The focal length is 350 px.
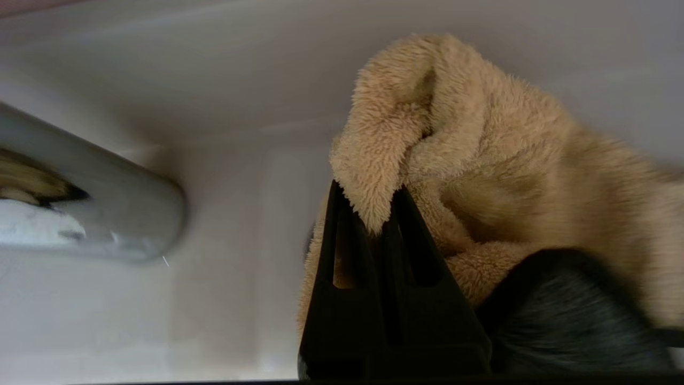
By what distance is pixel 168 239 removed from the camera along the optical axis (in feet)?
0.937

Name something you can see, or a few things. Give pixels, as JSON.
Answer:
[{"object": "fluffy mustard towel", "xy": [507, 160]}]
